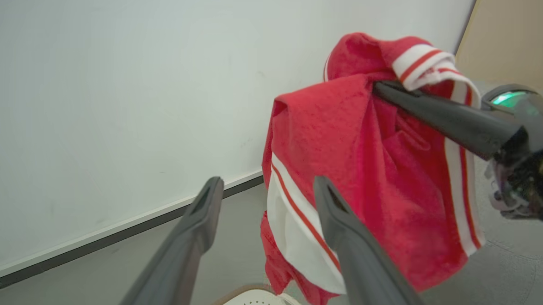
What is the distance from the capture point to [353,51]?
6.65 inches

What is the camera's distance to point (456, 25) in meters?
1.299

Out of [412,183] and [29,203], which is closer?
[412,183]

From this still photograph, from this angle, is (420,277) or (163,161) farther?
(163,161)

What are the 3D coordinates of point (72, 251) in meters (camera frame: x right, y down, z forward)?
(-0.580, 0.288, 0.599)

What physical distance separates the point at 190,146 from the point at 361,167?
2.013ft

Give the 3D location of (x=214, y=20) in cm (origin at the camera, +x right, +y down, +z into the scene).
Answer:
(-14.3, -33.6, 58.0)

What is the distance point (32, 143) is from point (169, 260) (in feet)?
2.095

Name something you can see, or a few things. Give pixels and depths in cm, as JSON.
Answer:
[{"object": "garment", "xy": [365, 173], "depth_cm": 15.9}]

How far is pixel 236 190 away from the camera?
0.875 metres

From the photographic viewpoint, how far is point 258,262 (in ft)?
2.096

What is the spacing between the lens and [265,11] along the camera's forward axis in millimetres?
646

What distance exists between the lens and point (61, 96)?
461 mm

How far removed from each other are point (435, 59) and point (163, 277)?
0.558ft

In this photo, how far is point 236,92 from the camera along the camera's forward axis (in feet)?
2.298

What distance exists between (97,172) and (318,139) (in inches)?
25.04

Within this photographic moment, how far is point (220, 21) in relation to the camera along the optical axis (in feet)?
1.933
